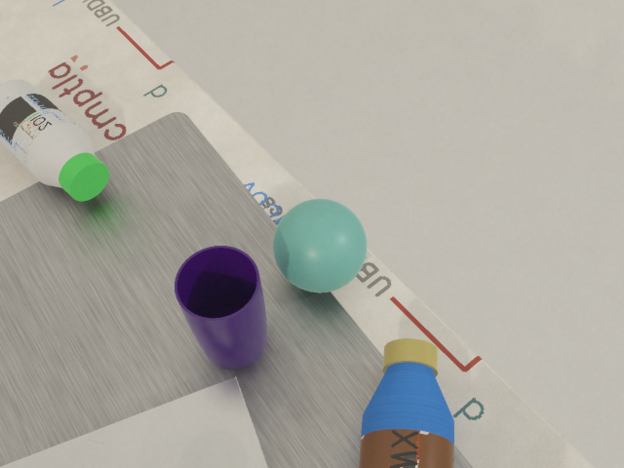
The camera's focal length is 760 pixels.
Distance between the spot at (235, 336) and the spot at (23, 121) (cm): 22
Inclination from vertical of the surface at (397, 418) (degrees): 74
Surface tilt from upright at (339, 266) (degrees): 26
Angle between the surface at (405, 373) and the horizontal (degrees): 26
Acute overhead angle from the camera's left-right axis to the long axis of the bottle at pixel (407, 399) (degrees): 84
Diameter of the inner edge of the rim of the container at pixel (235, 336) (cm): 4
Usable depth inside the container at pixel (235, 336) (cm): 6
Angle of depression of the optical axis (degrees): 57
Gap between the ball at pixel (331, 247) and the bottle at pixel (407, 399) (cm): 5
